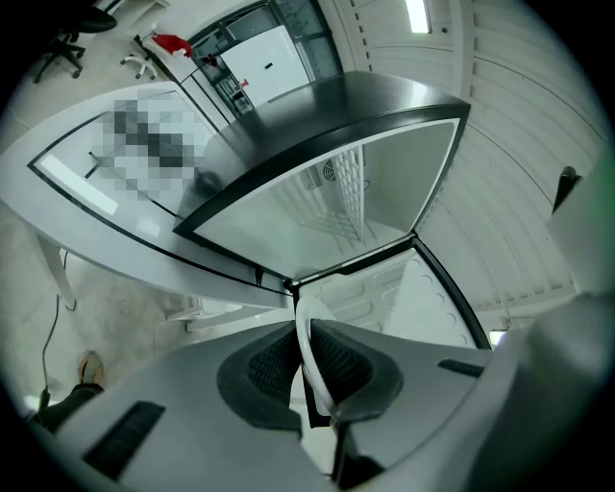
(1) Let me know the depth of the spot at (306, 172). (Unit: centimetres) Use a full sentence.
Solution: The spot at (306, 172) is at a depth of 37.5 cm.
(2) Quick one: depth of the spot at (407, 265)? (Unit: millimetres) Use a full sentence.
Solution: The range from the camera to the spot at (407, 265) is 368 mm.
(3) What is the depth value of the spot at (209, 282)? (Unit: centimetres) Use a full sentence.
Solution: Relative to the camera, the spot at (209, 282) sits at a depth of 21.6 cm.
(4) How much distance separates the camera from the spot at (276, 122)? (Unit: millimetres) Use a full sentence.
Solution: The spot at (276, 122) lies at roughly 182 mm from the camera.
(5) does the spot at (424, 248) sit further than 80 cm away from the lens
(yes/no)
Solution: no
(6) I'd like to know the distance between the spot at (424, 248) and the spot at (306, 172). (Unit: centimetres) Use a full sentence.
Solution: Taking depth into account, the spot at (424, 248) and the spot at (306, 172) are 40.6 cm apart.
